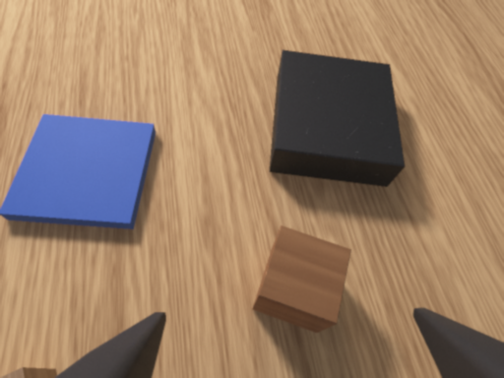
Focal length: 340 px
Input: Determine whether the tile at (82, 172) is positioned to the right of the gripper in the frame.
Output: No
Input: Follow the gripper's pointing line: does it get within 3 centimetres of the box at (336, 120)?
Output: No
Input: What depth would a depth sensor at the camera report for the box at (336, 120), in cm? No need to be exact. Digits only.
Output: 21
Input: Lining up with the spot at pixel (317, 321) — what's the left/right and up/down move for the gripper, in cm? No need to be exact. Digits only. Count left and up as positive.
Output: (-2, -3)
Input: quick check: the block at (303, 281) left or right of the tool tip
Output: right
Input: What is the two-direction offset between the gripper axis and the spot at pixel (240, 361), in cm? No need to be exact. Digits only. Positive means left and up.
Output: (+2, -6)
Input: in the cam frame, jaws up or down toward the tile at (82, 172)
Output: up
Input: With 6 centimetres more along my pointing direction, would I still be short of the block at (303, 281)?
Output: No
